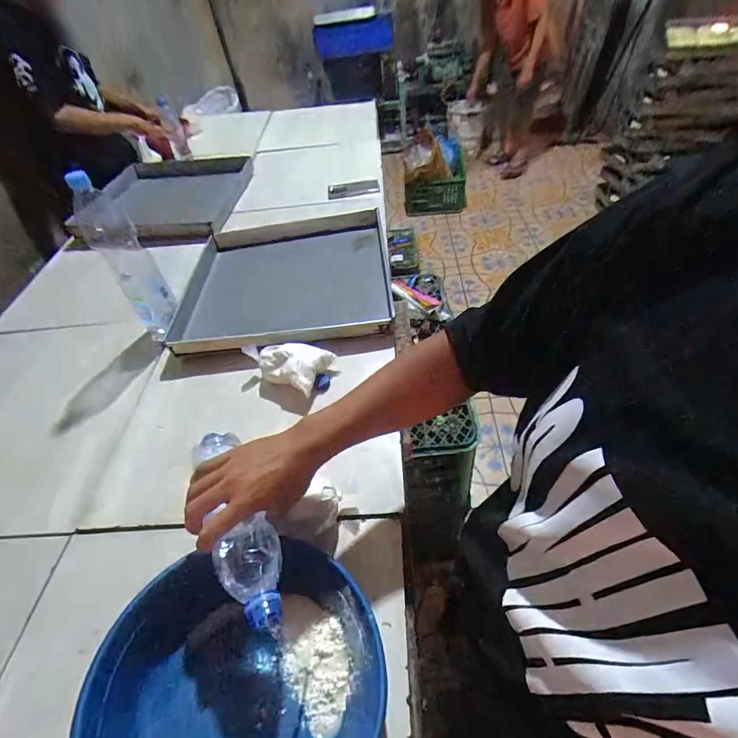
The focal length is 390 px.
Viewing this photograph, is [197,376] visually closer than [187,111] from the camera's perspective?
Yes

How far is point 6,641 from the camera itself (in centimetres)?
55.2

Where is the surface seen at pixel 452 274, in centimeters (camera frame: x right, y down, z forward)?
(50.7, -57.6, 240.7)

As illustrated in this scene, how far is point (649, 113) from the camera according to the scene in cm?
210.0

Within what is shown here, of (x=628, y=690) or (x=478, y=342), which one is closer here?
(x=628, y=690)

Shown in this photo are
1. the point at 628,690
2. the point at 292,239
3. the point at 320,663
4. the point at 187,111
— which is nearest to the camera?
the point at 628,690

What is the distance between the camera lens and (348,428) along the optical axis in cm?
44.2

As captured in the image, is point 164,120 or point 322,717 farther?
point 164,120

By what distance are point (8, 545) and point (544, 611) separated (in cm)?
76.3

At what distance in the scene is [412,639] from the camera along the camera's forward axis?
1.513 feet

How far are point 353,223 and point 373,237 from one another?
0.080 meters

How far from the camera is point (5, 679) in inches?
21.12

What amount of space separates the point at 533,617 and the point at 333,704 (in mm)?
249

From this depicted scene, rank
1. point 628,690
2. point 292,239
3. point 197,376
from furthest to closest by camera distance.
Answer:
point 292,239 → point 197,376 → point 628,690

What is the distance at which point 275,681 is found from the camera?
0.418 meters

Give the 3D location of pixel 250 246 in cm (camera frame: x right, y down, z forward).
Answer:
(-32.7, -33.9, 109.1)

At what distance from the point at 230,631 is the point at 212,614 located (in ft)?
0.089

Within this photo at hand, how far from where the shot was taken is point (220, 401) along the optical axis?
28.65 inches

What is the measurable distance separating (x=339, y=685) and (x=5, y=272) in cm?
165.6

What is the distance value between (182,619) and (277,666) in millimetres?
115

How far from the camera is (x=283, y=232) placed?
1058mm

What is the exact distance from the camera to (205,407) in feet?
2.362

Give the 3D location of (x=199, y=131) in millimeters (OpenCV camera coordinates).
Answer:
(-759, -1067, 1770)
